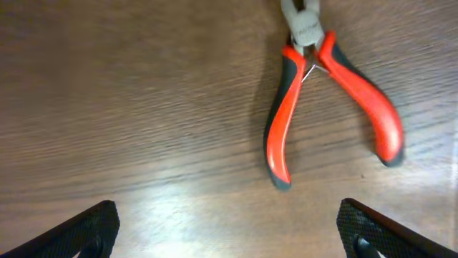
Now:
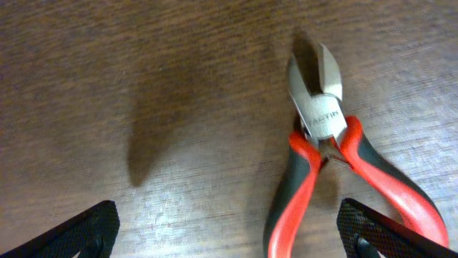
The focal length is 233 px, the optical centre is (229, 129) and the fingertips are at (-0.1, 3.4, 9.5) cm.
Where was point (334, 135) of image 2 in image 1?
[314, 43]
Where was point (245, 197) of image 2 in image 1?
[249, 108]
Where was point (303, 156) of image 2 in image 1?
[292, 61]
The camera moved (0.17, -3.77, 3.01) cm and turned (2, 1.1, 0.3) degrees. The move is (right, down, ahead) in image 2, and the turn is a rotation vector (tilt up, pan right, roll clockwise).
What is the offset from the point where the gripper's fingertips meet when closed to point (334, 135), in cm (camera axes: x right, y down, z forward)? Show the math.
Same point in image 1: (314, 43)
Lens distortion: small
Without the rotation = (314, 43) rotated by (-2, -1.1, -0.3) degrees = (308, 52)
Shift in y = 52 - 135 = -83 px
Pixels from centre = 52 - 129 = -77 px
Depth = (focal length * move down - pixels from centre * move ahead) / shift = (233 * (-3.77) - (-77) * 3.01) / (-83) = (-878.41 - (-231.77)) / (-83) = -646.64 / (-83) = 7.8 cm
Right of the camera = (x - centre x) * depth / focal length = (334 - 229) * 7.8 / 233 = 3.5 cm
Down from the camera = (y - centre y) * depth / focal length = (135 - 129) * 7.8 / 233 = 0.2 cm
From the fingertips = (right, down, depth) - fingertips = (3.5, 0.2, 7.8) - (-0.1, 3.4, 9.5) = (3.6, -3.2, -1.7) cm
Is that point where the fingertips would close? no
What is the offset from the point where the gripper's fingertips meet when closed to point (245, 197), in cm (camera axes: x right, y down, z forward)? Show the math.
Same point in image 1: (249, 108)
Lens distortion: small
Without the rotation = (249, 108) rotated by (-2, -1.1, -0.3) degrees = (244, 116)
Shift in y = 116 - 197 = -81 px
Pixels from centre = 116 - 129 = -13 px
Depth = (focal length * move down - pixels from centre * move ahead) / shift = (233 * (-3.77) - (-13) * 3.01) / (-81) = (-878.41 - (-39.13)) / (-81) = -839.28 / (-81) = 10.4 cm
Right of the camera = (x - centre x) * depth / focal length = (245 - 229) * 10.4 / 233 = 0.7 cm
Down from the camera = (y - centre y) * depth / focal length = (197 - 129) * 10.4 / 233 = 3.0 cm
From the fingertips = (right, down, depth) - fingertips = (0.7, 3.0, 10.4) - (-0.1, 3.4, 9.5) = (0.8, -0.4, 0.9) cm
Is that point where the fingertips would close? maybe
